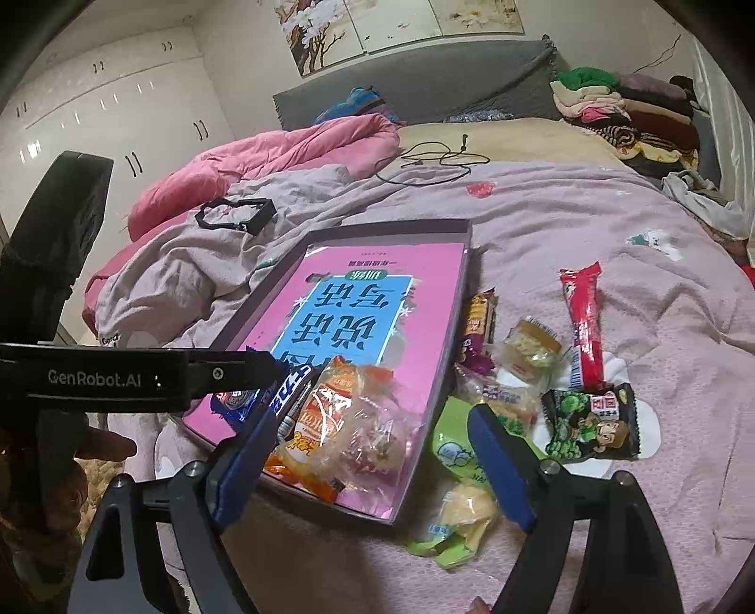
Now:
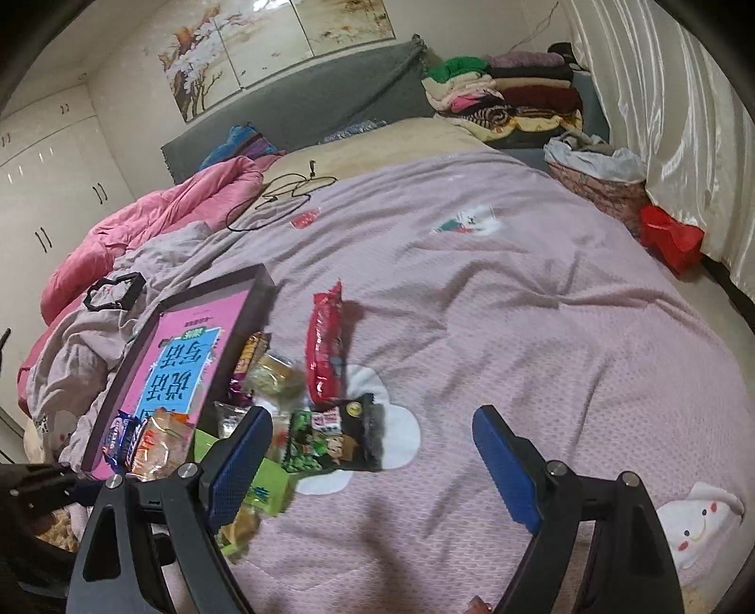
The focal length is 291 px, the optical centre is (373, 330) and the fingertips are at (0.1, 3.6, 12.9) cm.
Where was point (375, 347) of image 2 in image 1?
[622, 339]
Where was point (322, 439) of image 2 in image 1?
[594, 423]
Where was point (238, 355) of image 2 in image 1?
[464, 313]
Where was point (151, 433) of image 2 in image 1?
[331, 389]
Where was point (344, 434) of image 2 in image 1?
[621, 420]
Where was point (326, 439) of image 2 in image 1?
[599, 424]
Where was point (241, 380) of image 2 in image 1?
[479, 342]
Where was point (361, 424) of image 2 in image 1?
[627, 413]
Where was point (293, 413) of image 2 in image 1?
[547, 392]
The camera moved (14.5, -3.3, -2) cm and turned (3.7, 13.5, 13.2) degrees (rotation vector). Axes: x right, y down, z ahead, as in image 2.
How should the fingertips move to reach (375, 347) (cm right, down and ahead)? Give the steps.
In image 1: (622, 339)
Lens distortion: too large to triangulate
Depth ≈ 22.3 cm
Right of the camera = (x - centre x) × depth / focal length = (375 - 373) × 22.3 / 291 = 0.2 cm
Down from the camera = (y - centre y) × depth / focal length = (347 - 330) × 22.3 / 291 = 1.3 cm
From the fingertips = (right, down, depth) - fingertips = (0.2, 1.3, 22.3) - (0.1, 3.6, 12.9) = (0.1, -2.3, 9.4) cm
Between the fingers? no
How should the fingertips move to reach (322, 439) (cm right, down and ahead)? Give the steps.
In image 1: (594, 423)
Lens distortion: too large to triangulate
Depth ≈ 17.9 cm
Right of the camera ≈ -3.3 cm
Down from the camera ≈ 7.1 cm
From the fingertips = (right, down, depth) - fingertips = (-3.3, 7.1, 17.9) - (0.1, 3.6, 12.9) = (-3.4, 3.5, 5.0) cm
Between the fingers? no
